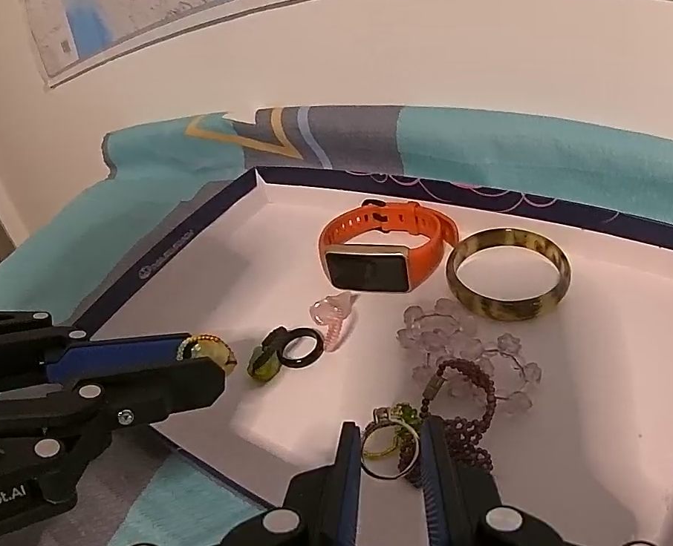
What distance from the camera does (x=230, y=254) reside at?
0.961 feet

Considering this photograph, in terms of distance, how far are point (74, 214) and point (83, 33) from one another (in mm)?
255

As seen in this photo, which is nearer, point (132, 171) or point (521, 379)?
point (521, 379)

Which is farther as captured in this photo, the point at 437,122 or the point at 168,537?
the point at 437,122

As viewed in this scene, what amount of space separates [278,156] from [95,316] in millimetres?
228

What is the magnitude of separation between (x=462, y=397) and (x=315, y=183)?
18.2cm

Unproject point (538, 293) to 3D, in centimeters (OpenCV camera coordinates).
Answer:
(9.7, 0.8, 20.4)

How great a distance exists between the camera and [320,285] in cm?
24.5

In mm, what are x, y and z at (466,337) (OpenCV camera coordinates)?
(56, 28, 192)

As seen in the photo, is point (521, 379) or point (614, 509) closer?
point (614, 509)

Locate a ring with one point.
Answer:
(382, 454)

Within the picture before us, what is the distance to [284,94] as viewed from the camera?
37.9cm

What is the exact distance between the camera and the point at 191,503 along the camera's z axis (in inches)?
6.40

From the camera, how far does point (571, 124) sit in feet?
0.832

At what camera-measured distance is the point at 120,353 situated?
15.1 cm

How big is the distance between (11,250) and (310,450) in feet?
4.805

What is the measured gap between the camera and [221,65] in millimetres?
397

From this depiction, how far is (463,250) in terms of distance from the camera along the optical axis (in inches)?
9.03
